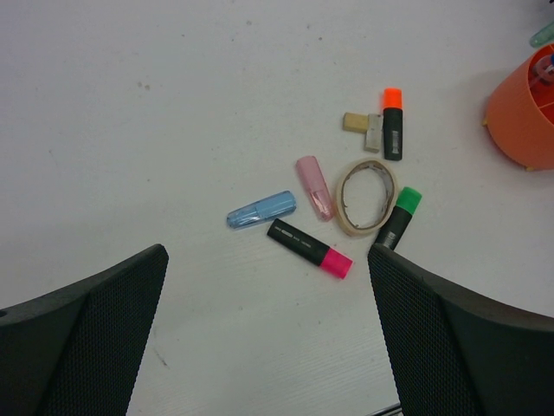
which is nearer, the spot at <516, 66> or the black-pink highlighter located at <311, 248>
black-pink highlighter located at <311, 248>

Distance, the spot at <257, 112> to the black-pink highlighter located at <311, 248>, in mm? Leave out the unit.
198

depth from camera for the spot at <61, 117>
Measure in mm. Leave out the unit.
420

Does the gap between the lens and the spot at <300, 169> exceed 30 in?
No

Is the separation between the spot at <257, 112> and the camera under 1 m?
Yes

